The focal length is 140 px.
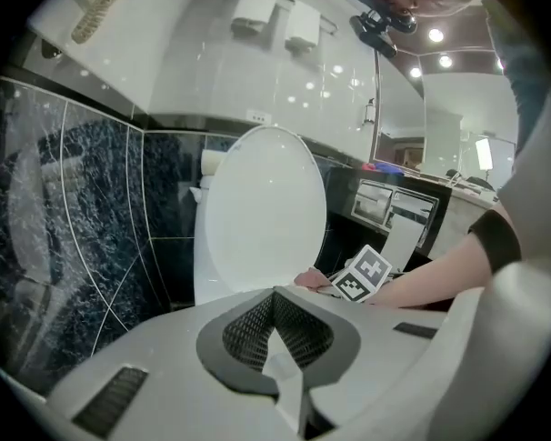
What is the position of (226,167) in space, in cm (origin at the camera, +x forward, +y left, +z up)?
(28.5, 10.8, 11.8)

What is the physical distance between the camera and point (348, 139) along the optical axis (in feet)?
2.141

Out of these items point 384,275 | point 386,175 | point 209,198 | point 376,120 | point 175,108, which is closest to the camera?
point 384,275

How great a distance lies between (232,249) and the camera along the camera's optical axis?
31.8 centimetres

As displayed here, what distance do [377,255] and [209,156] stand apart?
50.6 centimetres

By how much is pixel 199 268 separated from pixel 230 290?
14.2 centimetres

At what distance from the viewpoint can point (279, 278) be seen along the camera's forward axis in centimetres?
38.2

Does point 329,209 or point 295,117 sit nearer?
point 295,117

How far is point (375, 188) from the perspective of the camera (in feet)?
1.530

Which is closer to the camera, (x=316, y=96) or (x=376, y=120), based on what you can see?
(x=316, y=96)

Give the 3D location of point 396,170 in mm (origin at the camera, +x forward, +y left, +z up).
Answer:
(534, -606, 248)

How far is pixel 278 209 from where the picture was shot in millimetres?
360

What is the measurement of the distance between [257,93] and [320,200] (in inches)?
18.50

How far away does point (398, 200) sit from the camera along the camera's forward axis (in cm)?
38.7

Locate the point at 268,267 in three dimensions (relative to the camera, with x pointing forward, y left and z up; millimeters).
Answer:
(370, 19, -132)

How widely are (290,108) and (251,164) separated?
39.1 centimetres

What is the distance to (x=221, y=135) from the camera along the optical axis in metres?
0.425

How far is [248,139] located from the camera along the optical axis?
0.978 ft

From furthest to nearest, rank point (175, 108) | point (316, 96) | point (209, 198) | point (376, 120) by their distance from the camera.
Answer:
point (376, 120), point (316, 96), point (175, 108), point (209, 198)

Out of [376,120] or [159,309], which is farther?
[376,120]

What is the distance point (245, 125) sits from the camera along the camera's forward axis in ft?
1.449

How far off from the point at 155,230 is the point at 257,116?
599mm

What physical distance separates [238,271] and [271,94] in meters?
0.641
